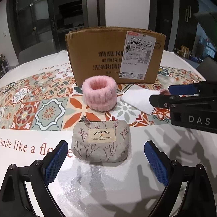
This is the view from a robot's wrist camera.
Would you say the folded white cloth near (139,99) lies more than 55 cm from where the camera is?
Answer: no
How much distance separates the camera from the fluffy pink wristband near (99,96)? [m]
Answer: approx. 0.185 m
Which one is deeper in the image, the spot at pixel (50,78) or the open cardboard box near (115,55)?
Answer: the spot at pixel (50,78)
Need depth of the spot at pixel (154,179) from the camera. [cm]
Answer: approx. 12.4 cm
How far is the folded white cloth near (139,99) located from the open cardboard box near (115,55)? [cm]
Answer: approx. 11.6 cm
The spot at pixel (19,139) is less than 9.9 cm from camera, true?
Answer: no
